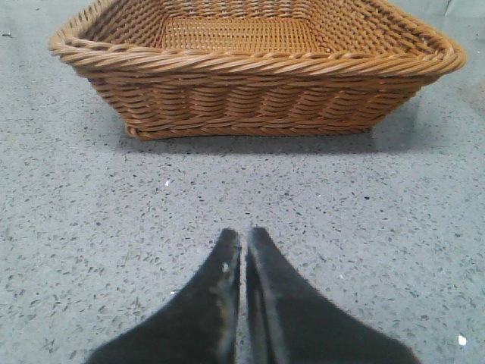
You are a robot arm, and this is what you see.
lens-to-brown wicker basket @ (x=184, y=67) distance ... 7.6 in
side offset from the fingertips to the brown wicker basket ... 1.1 in to the left
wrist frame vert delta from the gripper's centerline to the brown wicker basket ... 2.0 in up
